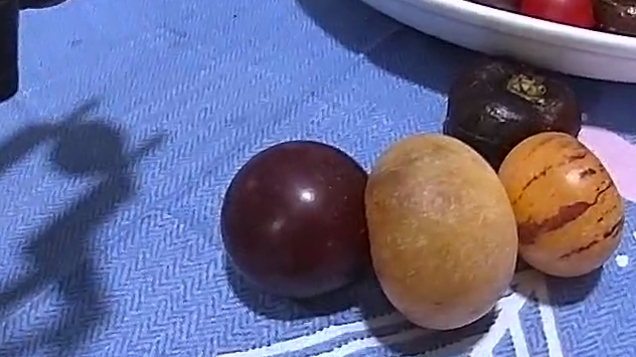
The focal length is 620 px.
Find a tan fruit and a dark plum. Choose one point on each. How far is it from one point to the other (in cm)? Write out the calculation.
Tan fruit: pixel (439, 242), depth ≈ 12.4 cm
Dark plum: pixel (294, 217), depth ≈ 13.7 cm
Gap across the image ≈ 3.0 cm
Depth gap = 13.7 - 12.4 = 1.3 cm
Distance = sqrt(gap across the image^2 + depth gap^2) = sqrt(3.0^2 + 1.3^2) = 3.3 cm
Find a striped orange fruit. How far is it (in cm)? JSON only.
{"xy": [561, 202], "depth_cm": 13.2}
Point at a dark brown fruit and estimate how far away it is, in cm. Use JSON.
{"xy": [512, 114], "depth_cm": 17.2}
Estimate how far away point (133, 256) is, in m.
0.177
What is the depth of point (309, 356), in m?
0.150
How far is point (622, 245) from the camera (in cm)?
15.9
